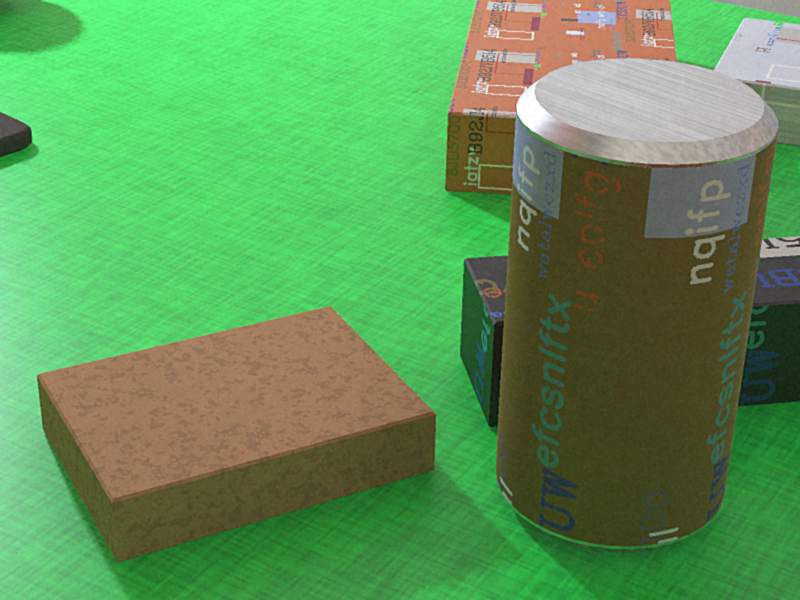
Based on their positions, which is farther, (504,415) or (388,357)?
(388,357)

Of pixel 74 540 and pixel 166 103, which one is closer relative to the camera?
pixel 74 540

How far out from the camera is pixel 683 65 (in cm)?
40.8

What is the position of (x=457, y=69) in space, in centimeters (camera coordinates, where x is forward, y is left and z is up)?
(75.3, -2.8, 11.4)

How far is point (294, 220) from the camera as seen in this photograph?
60.0 centimetres

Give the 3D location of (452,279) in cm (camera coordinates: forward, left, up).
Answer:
(55.9, -1.9, 0.8)

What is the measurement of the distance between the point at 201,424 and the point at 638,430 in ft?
0.408

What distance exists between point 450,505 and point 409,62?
14.52 inches

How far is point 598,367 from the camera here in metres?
0.389

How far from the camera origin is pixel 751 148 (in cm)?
36.8

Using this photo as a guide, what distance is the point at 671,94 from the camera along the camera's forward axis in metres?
0.389

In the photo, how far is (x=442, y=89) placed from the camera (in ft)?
2.390

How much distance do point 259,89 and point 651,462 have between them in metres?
0.377

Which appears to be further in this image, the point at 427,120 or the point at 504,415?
the point at 427,120

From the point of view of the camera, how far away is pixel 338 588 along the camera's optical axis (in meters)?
0.404

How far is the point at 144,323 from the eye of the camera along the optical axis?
0.526m

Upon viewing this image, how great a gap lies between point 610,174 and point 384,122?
0.336 metres
